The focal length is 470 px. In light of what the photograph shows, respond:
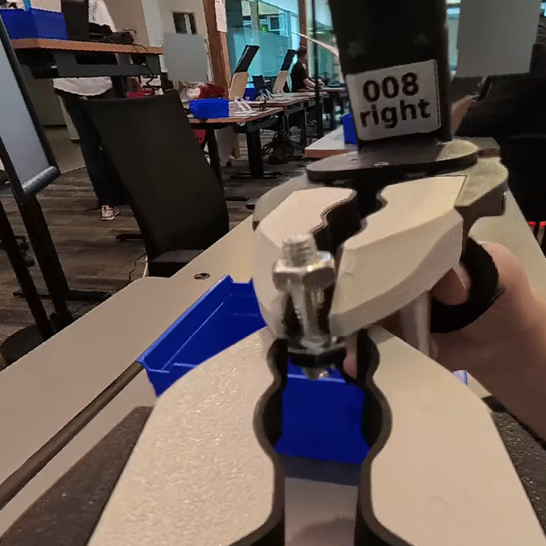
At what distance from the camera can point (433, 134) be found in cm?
22.4

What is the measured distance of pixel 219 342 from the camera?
22.37 inches

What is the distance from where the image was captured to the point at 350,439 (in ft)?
1.27

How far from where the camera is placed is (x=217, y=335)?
0.56m

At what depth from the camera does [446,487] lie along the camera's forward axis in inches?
2.73

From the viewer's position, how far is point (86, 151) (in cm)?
435.1

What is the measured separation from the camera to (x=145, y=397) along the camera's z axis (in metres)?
0.54

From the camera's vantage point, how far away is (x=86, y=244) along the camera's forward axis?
3725 millimetres
